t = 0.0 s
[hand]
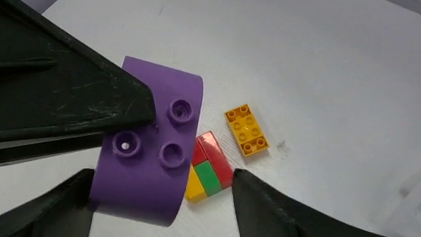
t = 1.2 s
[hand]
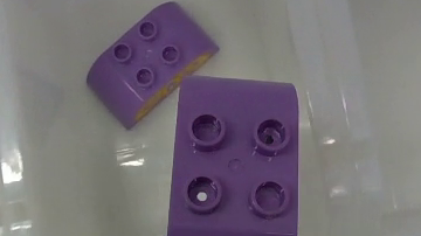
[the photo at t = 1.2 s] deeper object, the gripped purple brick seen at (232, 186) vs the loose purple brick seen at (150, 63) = loose purple brick
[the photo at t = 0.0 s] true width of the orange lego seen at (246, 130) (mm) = 31
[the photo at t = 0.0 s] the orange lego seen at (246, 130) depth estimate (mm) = 396
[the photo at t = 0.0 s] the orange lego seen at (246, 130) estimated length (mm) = 62
